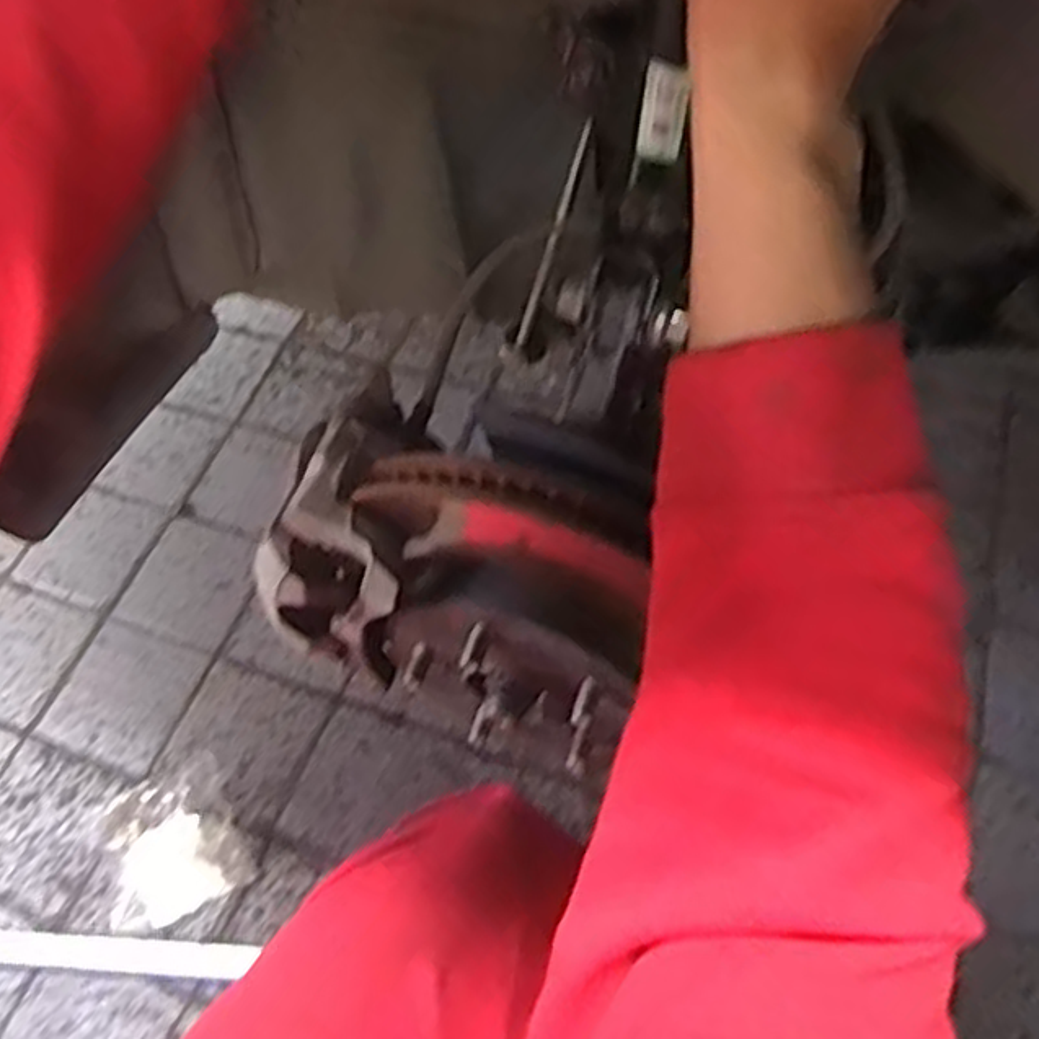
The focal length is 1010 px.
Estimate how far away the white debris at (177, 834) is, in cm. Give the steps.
Edges: (109, 911), (252, 844)
Physical size ≈ 15.5 cm
Size in the image = √((252 − 109)² + (911 − 844)²) = 158 px
Distance from the camera = focal length × physical size / size in the image = 1010 × 15.5 / 158 = 99.1 cm
